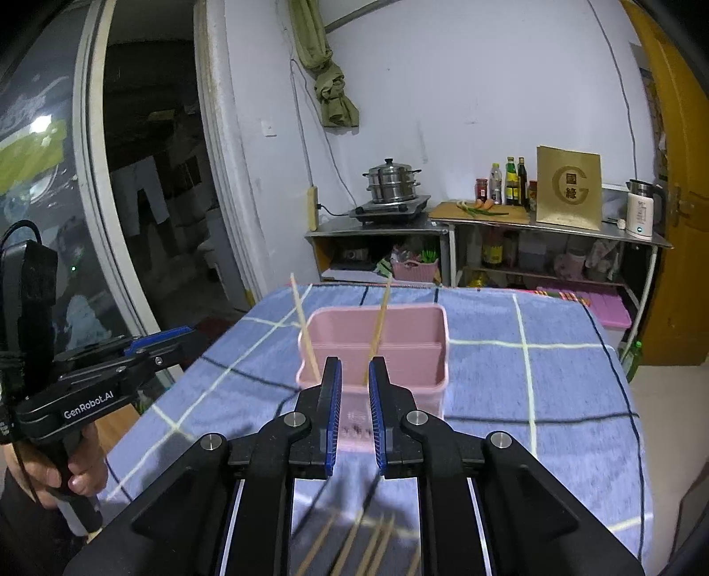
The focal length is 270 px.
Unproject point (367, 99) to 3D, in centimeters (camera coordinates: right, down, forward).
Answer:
(8.9, -119.7, 133.1)

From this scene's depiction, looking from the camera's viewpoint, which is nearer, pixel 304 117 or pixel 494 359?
pixel 494 359

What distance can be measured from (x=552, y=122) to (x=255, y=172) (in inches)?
59.93

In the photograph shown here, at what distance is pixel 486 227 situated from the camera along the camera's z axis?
49.85 inches

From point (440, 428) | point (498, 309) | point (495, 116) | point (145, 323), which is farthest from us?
point (495, 116)

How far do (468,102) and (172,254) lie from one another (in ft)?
11.10

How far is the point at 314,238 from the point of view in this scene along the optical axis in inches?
56.75

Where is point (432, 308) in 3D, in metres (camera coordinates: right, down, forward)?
(0.085, 0.012, 0.285)

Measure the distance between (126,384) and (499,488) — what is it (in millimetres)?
164

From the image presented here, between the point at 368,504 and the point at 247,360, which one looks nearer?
the point at 368,504

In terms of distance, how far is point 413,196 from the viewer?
128.1 centimetres

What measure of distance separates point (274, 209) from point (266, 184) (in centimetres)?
12.7

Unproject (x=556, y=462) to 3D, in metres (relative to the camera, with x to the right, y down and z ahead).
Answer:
(0.223, 0.181, 0.193)

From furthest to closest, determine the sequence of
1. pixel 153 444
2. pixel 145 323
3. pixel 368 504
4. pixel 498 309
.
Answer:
pixel 145 323, pixel 498 309, pixel 153 444, pixel 368 504

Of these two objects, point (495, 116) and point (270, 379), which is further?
point (495, 116)

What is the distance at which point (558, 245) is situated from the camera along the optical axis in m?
1.13

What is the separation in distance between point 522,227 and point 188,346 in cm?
109.9

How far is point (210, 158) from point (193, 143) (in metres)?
1.71

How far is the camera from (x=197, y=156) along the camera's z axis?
2.26 m

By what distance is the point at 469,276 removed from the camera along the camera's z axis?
4.647 ft

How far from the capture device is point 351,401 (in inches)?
9.71

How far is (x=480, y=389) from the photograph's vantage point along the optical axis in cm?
32.6

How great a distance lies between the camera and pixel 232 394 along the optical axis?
39.7 centimetres
